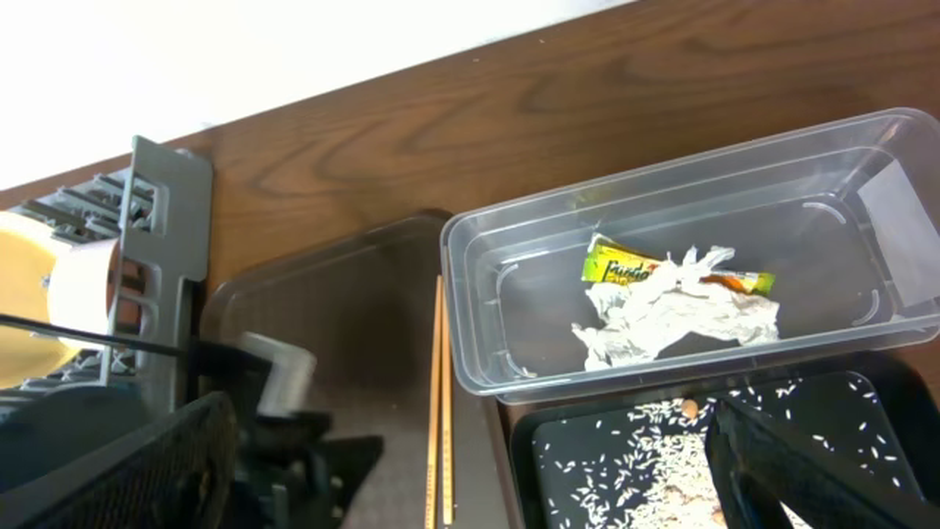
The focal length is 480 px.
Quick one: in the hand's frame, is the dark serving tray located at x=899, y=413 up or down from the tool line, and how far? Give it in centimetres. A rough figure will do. 15 centimeters down.
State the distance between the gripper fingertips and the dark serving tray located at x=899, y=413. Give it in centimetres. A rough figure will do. Around 38 centimeters.
